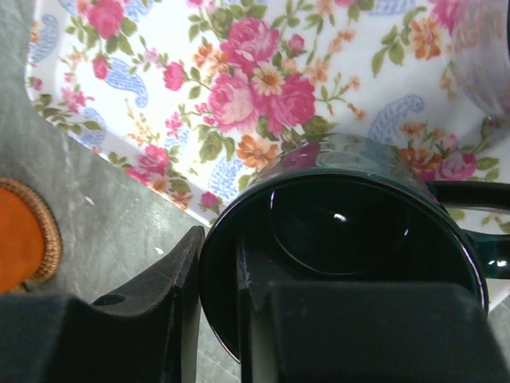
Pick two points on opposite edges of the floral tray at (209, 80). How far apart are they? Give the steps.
Real size: about 25.5 cm
Edges: (37, 112), (482, 112)
Apparent size = 482 - 37 = 445 px
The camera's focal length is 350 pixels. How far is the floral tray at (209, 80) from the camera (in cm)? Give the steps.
Distance = focal length * real size / apparent size = 350 * 25.5 / 445 = 20.1 cm
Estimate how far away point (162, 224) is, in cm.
24.1
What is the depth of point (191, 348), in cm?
9.7
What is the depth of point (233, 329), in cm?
12.6
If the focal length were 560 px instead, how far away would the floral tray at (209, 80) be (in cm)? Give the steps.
Distance = focal length * real size / apparent size = 560 * 25.5 / 445 = 32.1 cm
